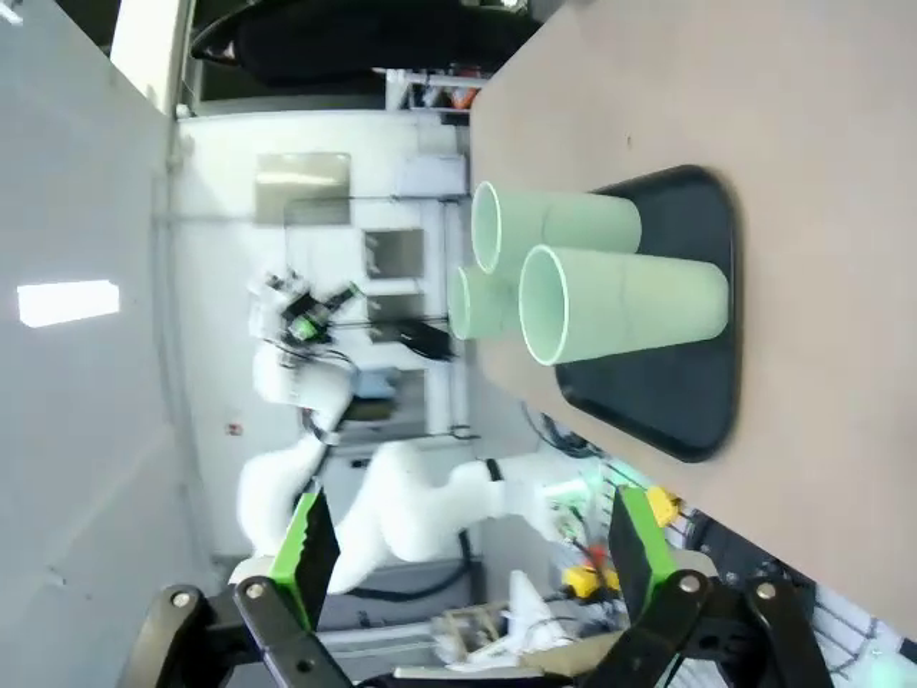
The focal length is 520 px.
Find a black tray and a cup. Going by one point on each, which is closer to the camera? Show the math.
Black tray: at (669, 397), depth: about 47.8 cm
Cup: at (591, 304), depth: about 34.0 cm
Comparison: 34.0 < 47.8
Closer to the camera: cup
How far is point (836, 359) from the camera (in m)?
0.288
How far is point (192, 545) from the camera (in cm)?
374.8
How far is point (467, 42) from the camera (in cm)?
204.7
